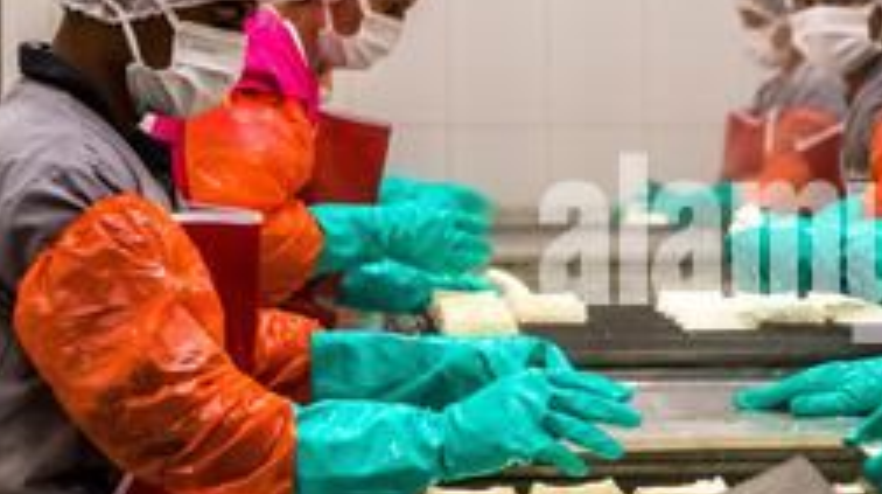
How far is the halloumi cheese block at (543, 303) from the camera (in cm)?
462.5
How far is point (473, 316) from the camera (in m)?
4.54
